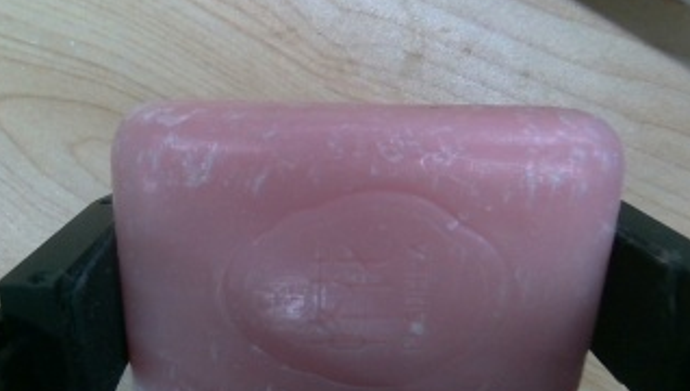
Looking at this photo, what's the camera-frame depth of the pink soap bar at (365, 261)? 7.0 cm
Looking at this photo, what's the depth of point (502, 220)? 7.0 cm
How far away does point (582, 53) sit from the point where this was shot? 12.6 cm
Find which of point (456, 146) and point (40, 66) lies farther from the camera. Point (40, 66)
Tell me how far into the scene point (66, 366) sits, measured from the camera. 6.3 cm
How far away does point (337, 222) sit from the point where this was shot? 6.8 cm
